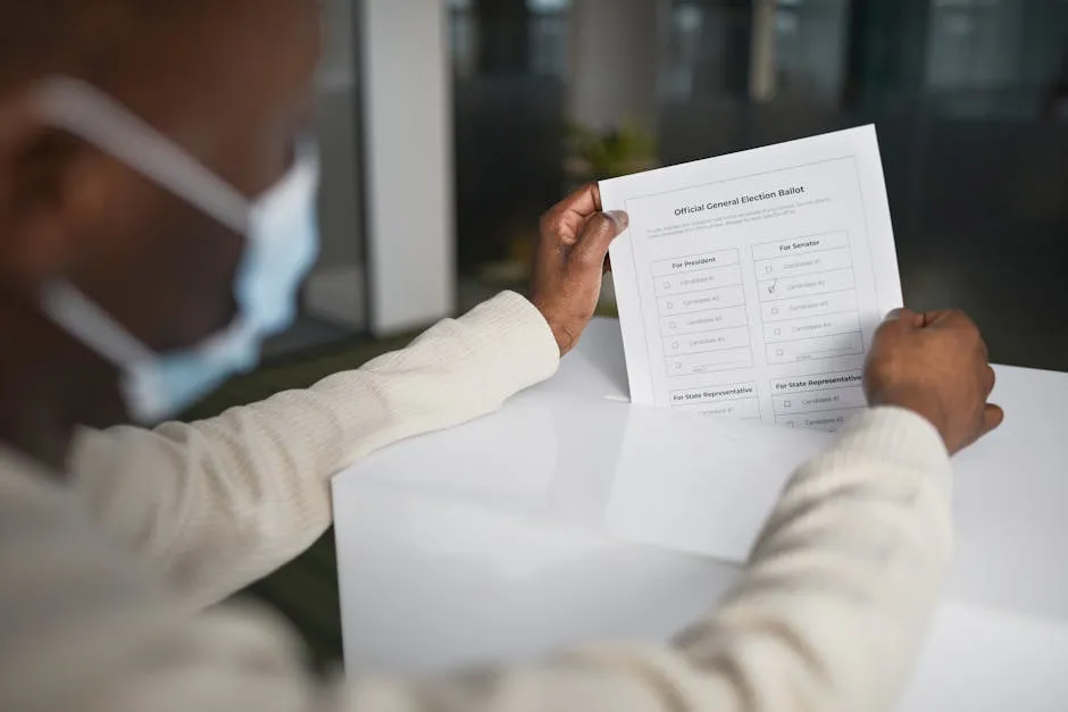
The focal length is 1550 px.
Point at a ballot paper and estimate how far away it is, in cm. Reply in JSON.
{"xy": [757, 281], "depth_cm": 122.8}
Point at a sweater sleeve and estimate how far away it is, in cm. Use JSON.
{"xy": [298, 450], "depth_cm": 115.6}
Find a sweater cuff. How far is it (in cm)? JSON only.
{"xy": [900, 443], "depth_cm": 93.4}
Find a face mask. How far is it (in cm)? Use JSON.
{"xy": [220, 201], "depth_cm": 76.6}
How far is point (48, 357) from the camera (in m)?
0.73
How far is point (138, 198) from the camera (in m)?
0.74
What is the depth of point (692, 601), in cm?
103.1
